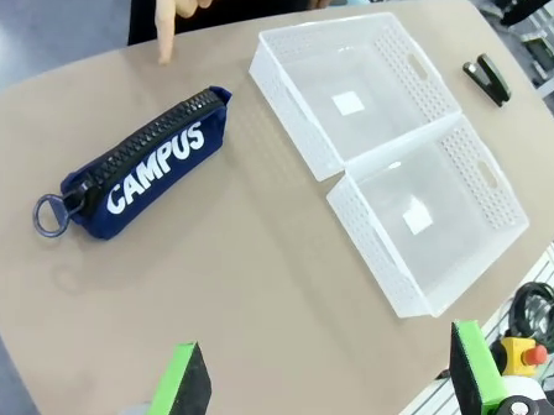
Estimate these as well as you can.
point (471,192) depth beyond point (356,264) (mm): 133
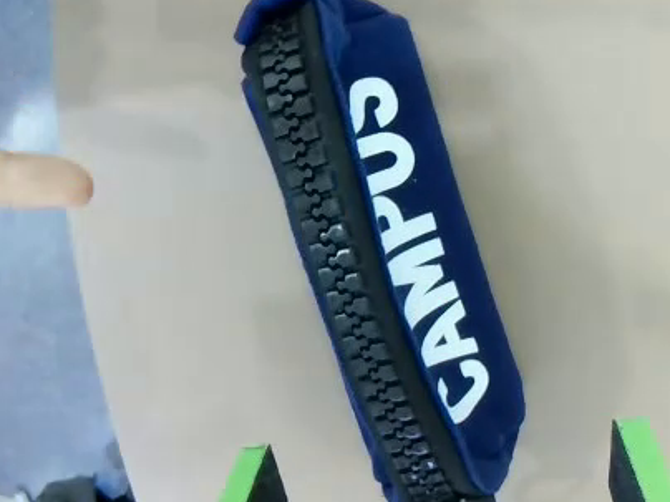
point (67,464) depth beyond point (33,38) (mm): 355
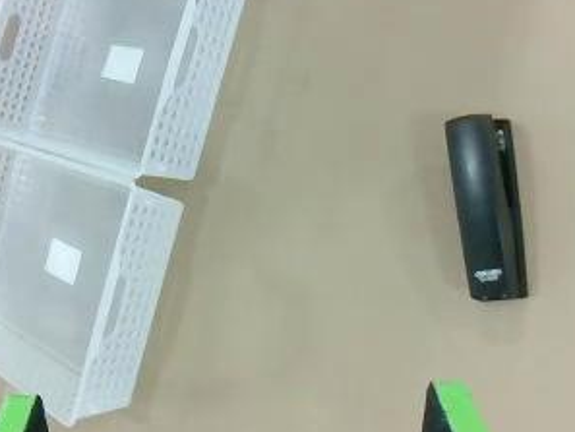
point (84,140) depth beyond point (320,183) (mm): 156
